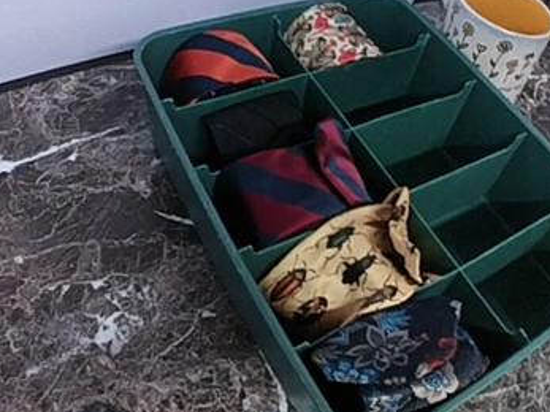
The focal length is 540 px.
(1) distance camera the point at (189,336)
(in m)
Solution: 0.335m.
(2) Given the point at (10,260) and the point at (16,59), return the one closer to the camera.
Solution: The point at (10,260).
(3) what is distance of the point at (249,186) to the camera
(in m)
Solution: 0.310m.
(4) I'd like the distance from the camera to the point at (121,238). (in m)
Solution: 0.370m.
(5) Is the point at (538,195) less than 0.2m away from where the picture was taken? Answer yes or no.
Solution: No.
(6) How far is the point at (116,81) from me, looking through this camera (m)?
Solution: 0.457m.
